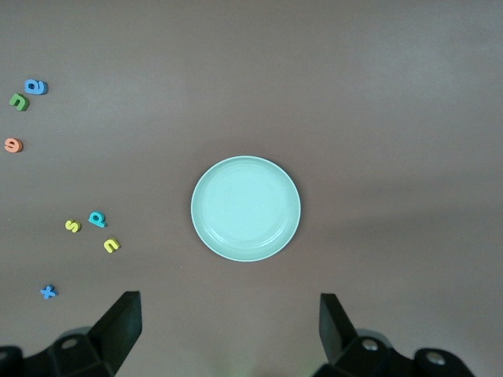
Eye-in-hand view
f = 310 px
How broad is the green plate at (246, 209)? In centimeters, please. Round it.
20 cm

